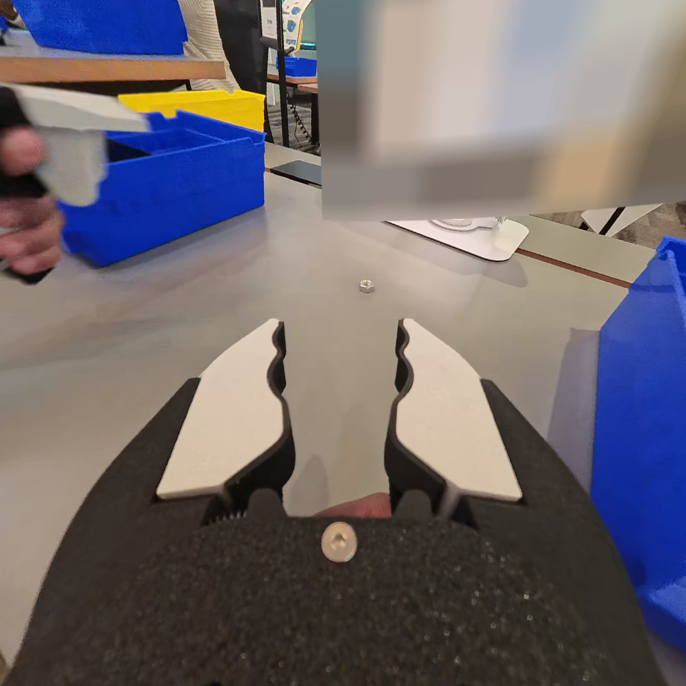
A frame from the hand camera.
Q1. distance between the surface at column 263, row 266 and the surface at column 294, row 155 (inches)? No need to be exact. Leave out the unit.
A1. 20

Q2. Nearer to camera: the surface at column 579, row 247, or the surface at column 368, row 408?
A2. surface at column 368, row 408

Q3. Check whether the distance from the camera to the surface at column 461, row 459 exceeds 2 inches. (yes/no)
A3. yes

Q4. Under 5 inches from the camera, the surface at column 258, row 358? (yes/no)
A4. yes

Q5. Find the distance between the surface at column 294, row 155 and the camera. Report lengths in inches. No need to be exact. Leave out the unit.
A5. 28

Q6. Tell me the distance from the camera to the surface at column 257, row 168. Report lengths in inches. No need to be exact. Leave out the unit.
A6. 17

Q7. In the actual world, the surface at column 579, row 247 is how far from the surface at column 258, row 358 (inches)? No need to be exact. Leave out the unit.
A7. 23

